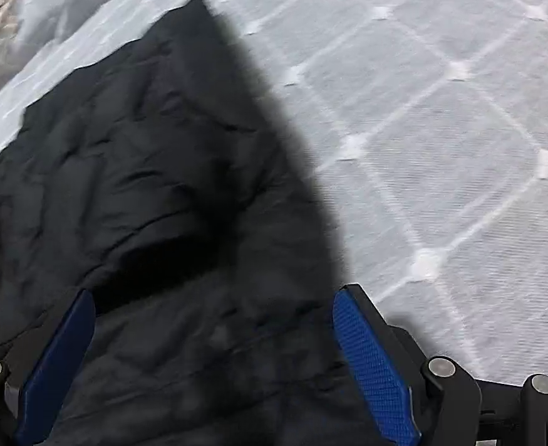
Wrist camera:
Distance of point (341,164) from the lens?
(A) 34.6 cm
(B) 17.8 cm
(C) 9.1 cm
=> B
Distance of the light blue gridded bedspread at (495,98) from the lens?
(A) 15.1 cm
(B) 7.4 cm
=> A
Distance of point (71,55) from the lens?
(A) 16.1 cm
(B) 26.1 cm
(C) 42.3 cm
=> C
